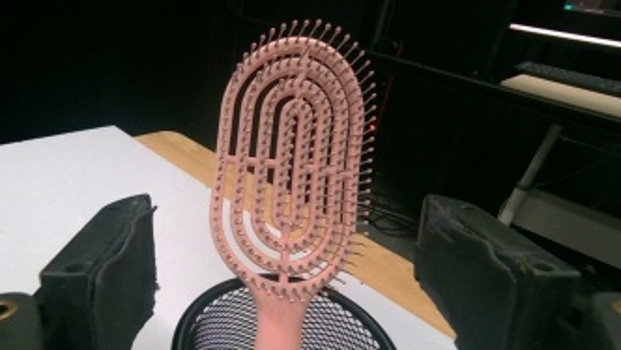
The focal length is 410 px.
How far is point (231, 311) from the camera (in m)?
0.191
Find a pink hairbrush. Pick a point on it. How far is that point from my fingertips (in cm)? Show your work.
Where the fingertips would meet: pixel (284, 218), depth ≈ 11.2 cm
Pink hairbrush: pixel (294, 141), depth ≈ 19.8 cm
Forward = object depth - fingertip depth = 19.8 - 11.2 = 8.6 cm
Right of the fingertips ≈ 1.2 cm
Down from the fingertips ≈ -3.2 cm
Total distance = sqrt(forward^2 + right^2 + down^2) = sqrt(8.6^2 + 1.2^2 + (-3.2)^2) = 9.3 cm
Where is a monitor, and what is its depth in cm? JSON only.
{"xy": [584, 6], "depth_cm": 114.3}
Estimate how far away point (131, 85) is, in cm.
119.7
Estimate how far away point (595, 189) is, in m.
1.287
